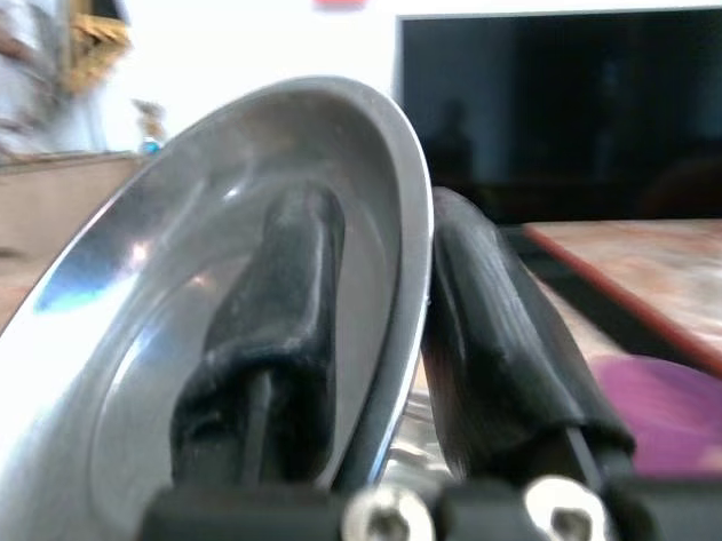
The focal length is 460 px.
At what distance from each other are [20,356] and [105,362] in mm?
31

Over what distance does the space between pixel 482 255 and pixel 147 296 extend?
172 millimetres

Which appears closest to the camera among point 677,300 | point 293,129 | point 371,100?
point 371,100

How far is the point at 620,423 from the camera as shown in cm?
6.8

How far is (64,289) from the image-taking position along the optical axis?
7.62 inches

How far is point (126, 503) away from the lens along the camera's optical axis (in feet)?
0.47

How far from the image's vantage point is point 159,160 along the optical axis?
0.20 meters

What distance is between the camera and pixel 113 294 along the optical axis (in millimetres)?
199

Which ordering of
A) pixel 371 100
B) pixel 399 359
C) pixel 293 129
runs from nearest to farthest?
pixel 399 359
pixel 371 100
pixel 293 129

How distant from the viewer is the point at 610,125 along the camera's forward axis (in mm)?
890

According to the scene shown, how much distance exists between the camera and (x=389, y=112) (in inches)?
4.43

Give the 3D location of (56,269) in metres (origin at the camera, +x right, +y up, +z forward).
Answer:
(-0.131, 0.000, 0.194)

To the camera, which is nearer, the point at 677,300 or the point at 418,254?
the point at 418,254

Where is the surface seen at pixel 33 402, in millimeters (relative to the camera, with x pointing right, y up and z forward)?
(-125, -50, 174)

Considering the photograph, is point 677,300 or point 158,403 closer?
point 158,403

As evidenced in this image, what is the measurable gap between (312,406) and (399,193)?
0.04 meters

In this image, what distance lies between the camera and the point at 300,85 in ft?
0.49

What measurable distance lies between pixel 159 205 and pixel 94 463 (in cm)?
10.6

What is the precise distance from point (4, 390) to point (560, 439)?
0.20 metres

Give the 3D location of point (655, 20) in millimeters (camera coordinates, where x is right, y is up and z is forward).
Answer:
(544, 464, 827)

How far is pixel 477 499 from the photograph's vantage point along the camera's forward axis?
0.06 metres

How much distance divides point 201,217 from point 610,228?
859 millimetres

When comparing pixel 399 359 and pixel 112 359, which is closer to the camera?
pixel 399 359
